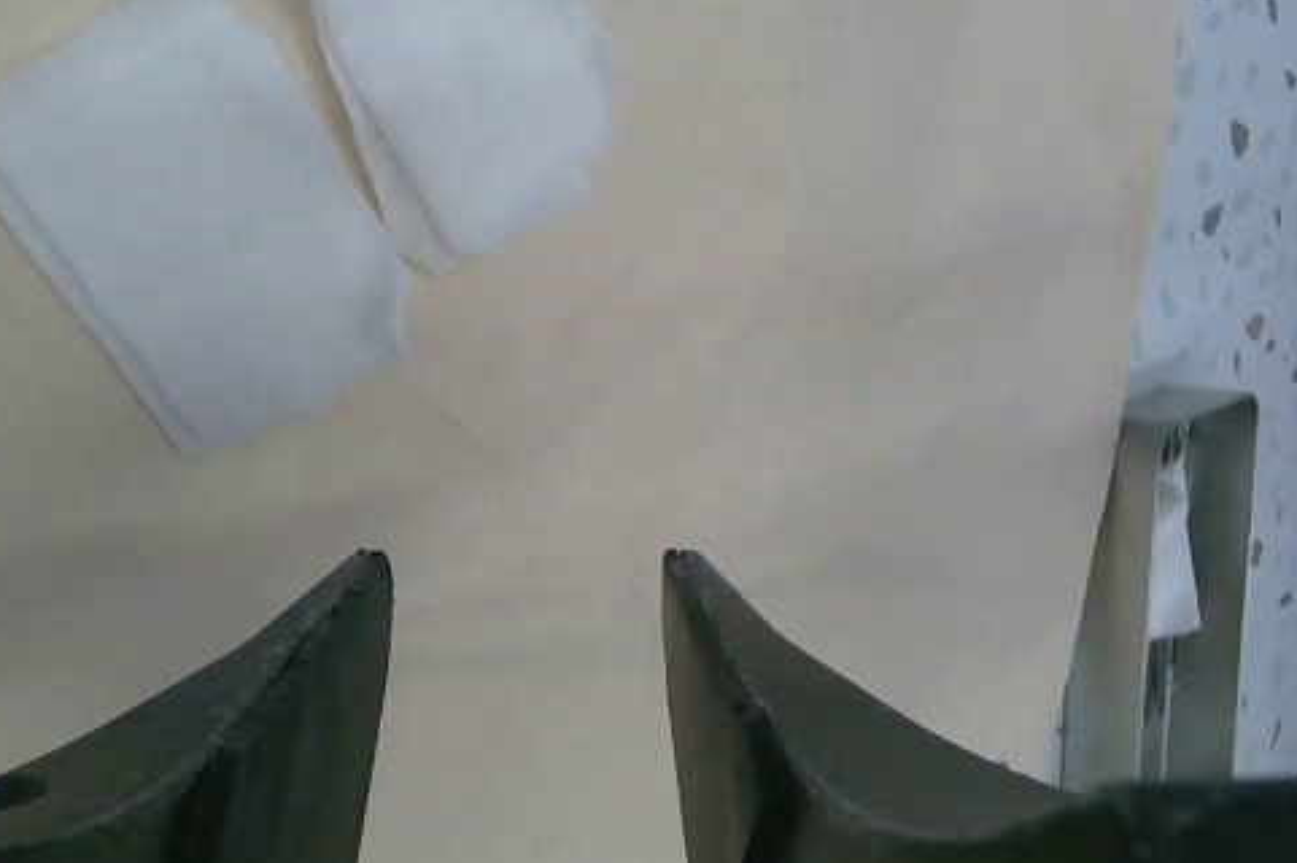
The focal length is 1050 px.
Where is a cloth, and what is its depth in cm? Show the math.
Location: (157, 160)
Endpoints: (73, 40), (318, 408)
Span in the image = sqrt((318 - 73)^2 + (408 - 40)^2) = 442 px
Real span: about 7.1 cm
Depth = focal length * real span / span in the image = 1050 * 7.1 / 442 = 16.9 cm
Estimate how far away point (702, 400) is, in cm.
25.6
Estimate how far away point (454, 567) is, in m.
0.218
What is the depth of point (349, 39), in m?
0.184
